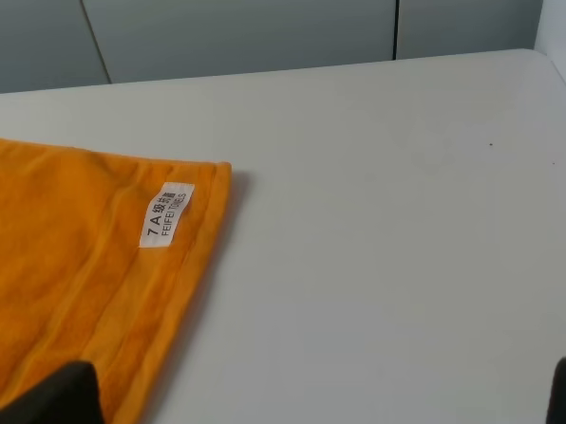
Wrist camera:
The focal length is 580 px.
From the tips of the fingers, how far forward along the approach axis is the towel at [76, 266]?
~32.6 cm.
The towel at [76, 266] — left of the gripper or not?
Yes.
